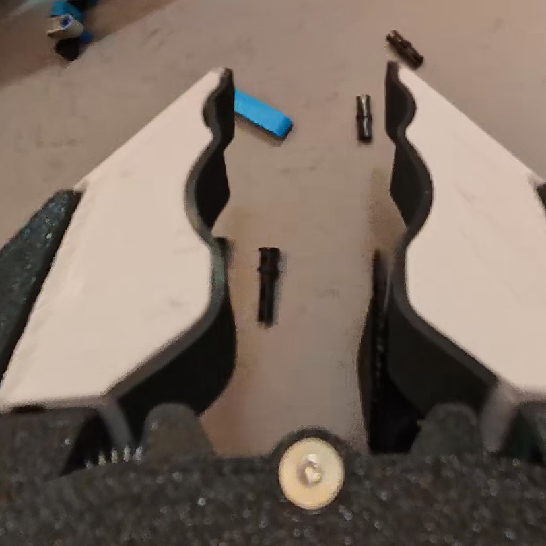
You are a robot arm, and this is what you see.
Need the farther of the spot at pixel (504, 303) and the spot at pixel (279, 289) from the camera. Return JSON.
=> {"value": "spot at pixel (279, 289)"}
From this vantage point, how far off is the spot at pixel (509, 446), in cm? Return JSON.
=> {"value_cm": 7.1}
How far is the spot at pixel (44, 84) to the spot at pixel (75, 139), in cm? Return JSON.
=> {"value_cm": 3.9}
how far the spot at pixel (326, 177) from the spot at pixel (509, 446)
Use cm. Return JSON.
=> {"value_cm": 12.9}
